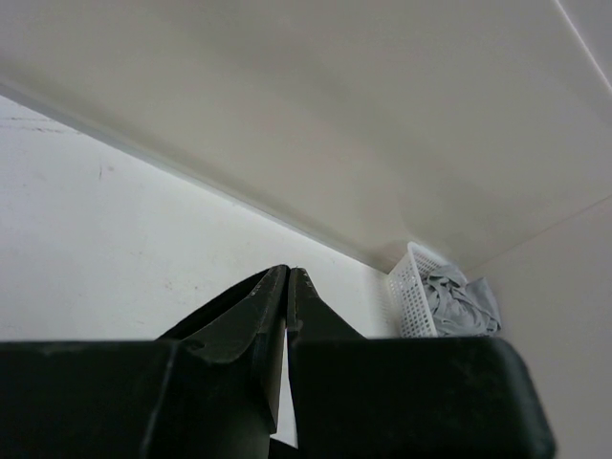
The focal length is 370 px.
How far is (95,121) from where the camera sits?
572 mm

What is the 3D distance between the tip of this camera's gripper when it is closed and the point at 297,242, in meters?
0.602

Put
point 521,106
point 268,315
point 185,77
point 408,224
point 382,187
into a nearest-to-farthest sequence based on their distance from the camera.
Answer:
point 268,315, point 185,77, point 521,106, point 382,187, point 408,224

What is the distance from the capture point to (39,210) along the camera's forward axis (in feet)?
1.485

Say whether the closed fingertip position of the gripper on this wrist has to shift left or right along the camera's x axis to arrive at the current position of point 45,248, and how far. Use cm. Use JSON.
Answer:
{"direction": "left", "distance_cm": 29.4}

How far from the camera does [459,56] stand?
51.5 centimetres

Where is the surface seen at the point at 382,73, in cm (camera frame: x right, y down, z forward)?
(12.0, -23.1, 53.0)

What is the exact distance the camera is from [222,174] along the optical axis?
674mm

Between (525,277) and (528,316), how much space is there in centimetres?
9.0

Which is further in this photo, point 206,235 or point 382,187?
point 382,187

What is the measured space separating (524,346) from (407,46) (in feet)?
2.216

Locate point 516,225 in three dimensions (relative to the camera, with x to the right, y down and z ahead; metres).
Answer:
(0.484, -0.022, 0.822)

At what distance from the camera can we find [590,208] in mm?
782

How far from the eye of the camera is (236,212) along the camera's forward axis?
67.9 centimetres

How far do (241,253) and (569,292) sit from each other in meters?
0.678

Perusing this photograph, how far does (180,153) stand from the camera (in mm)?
632

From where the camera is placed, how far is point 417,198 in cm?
74.2

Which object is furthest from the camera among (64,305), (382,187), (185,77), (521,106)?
(382,187)

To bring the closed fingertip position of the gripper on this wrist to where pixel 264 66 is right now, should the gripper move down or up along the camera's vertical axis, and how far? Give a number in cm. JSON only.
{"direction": "up", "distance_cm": 25.2}

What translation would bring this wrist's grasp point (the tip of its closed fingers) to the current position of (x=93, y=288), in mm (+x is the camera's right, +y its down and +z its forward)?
(-243, 48, 296)

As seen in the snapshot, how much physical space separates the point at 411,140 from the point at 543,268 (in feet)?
1.539

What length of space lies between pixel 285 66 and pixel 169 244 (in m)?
0.305

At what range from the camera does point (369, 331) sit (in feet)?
2.448

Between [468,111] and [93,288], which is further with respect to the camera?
[468,111]

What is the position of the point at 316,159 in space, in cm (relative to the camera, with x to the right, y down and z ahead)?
(3.0, -13.3, 65.4)

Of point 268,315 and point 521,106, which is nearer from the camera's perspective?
point 268,315

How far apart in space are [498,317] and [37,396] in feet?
3.171
